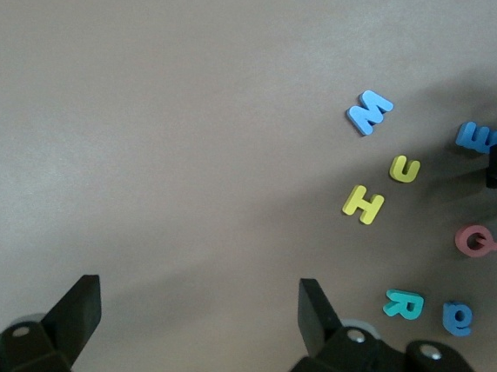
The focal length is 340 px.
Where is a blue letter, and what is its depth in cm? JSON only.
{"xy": [366, 116], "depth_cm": 32.6}
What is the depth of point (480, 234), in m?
0.34
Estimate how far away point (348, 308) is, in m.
0.35
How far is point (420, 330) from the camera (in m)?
0.35
